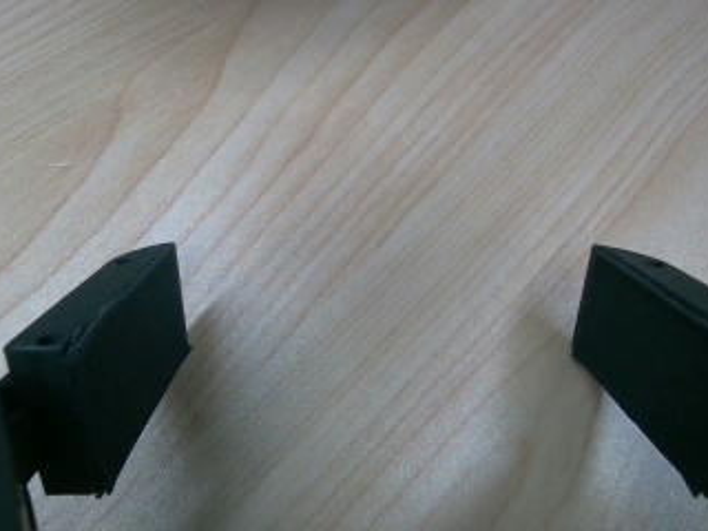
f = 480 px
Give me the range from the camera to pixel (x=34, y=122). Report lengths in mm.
125mm.
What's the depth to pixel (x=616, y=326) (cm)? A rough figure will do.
8cm.
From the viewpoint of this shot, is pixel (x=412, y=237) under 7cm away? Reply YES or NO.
NO.
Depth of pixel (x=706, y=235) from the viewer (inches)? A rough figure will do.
5in.
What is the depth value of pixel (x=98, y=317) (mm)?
63mm.
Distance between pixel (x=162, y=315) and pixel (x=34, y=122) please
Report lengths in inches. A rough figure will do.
3in.
